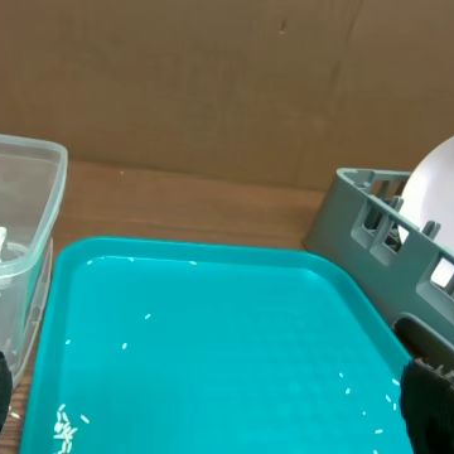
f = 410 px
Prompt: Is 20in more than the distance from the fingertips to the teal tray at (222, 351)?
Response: Yes

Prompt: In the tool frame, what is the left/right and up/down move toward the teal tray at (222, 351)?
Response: 0.5in to the right, 6.3in down

